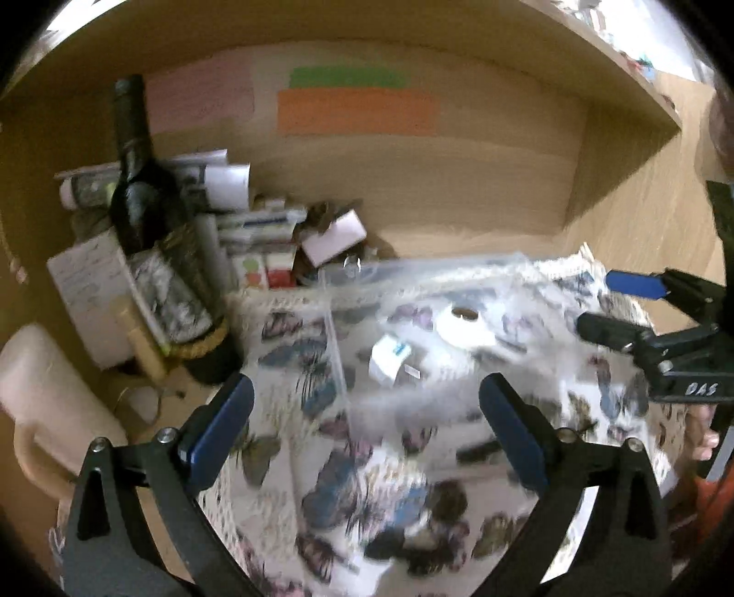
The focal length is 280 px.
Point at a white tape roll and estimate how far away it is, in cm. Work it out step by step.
Position in the image: (461, 324)
Endpoints: (448, 343), (481, 317)
Size in pixels = √((481 - 448)² + (343 - 317)²) = 42 px
True size ≈ 4.4 cm
Distance = focal length · true size / size in pixels = 280 · 4.4 / 42 = 29.3 cm
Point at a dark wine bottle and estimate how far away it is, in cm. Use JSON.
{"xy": [147, 216], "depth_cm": 14.9}
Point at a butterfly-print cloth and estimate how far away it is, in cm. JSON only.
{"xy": [349, 464], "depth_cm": 19.2}
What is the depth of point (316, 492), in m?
0.171
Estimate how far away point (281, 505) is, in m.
0.156
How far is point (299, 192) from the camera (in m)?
0.346
